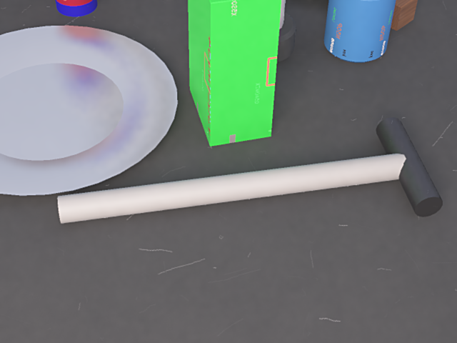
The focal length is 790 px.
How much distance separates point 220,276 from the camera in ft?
2.224

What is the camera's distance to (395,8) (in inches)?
36.26

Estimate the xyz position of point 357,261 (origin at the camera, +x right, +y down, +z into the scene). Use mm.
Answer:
(113, 78, 692)

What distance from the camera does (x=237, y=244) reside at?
0.703 meters

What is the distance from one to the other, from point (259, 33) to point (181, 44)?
220 mm

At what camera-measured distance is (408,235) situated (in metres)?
0.714

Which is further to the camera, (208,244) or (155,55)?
(155,55)

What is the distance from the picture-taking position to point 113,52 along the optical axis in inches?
34.63

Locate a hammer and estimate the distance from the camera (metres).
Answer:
[269, 183], 0.727 metres

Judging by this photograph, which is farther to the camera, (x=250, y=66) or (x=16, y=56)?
(x=16, y=56)

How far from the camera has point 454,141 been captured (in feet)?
2.639

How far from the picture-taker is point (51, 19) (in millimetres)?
941

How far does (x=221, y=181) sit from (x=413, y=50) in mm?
327

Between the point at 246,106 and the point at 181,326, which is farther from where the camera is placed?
the point at 246,106

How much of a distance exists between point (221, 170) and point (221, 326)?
179 mm

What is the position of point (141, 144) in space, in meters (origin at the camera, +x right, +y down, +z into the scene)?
(-0.085, -0.026, 0.772)

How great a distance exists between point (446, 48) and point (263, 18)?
311 mm

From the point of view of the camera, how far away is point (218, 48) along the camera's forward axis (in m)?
0.709
